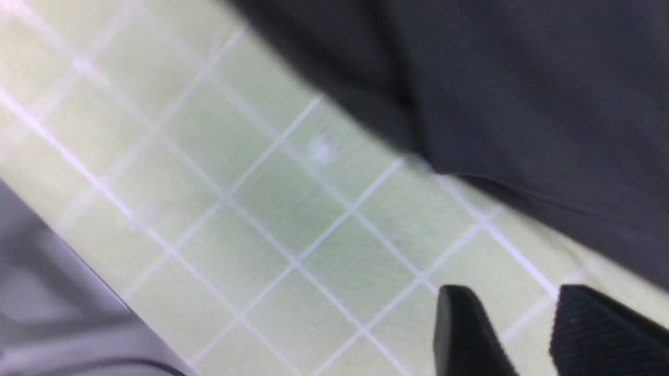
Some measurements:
| the spot at pixel column 414, row 61 distance from the spot at pixel column 357, row 167 (centimeters) | 5.6 |
| the spot at pixel column 84, row 323 depth (centimeters) | 24.9 |
| distance from camera to the spot at pixel column 156, row 233 (centimeters) | 24.0 |
| the spot at pixel column 414, row 61 observed depth (centimeters) | 21.9 |
| the spot at pixel column 203, row 222 depth value (centimeters) | 23.8 |
| range to the spot at pixel column 357, row 167 (centimeters) | 22.9 |
| measured depth of the spot at pixel column 427, row 239 (centimeters) | 23.1 |
